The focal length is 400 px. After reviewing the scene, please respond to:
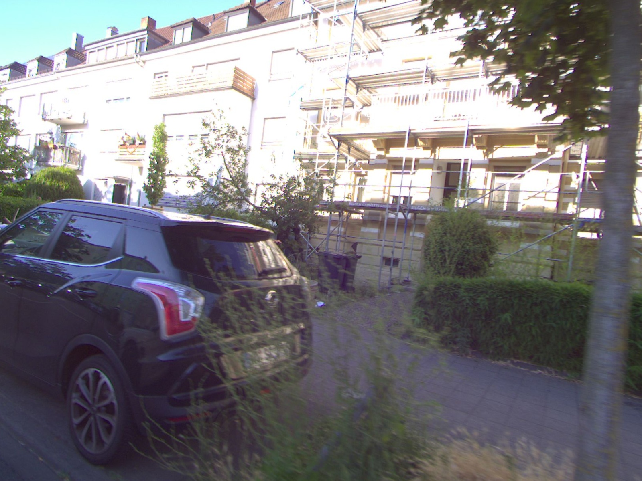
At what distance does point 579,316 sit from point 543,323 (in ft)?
1.42

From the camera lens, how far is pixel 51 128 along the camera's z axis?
29107 millimetres

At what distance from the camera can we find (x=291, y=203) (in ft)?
34.1

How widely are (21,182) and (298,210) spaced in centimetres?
2506

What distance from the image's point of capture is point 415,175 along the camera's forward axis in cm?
1298

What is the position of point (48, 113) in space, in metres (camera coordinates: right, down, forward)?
(-18.10, -8.15, 26.62)

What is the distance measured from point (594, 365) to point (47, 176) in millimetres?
27169

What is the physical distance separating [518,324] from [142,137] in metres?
22.8

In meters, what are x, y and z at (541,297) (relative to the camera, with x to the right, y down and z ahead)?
(3.08, 0.77, 5.51)

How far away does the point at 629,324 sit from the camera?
70.0 inches

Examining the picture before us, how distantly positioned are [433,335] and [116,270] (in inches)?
198

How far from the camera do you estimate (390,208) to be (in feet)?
39.0

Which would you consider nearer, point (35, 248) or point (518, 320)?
point (35, 248)

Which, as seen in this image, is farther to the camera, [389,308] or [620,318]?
[389,308]

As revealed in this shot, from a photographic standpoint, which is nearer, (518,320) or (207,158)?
(518,320)

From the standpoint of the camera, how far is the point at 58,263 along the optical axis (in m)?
2.87

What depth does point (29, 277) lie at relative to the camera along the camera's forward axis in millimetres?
2929

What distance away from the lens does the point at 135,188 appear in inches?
911

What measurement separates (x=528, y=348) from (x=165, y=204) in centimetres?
1784

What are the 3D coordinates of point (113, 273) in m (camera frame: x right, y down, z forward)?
(-1.32, 0.20, 2.52)

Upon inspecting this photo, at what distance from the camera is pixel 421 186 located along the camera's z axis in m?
12.6

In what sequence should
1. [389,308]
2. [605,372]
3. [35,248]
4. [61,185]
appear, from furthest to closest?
[61,185] → [389,308] → [605,372] → [35,248]

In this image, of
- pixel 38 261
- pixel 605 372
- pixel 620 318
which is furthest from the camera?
pixel 605 372
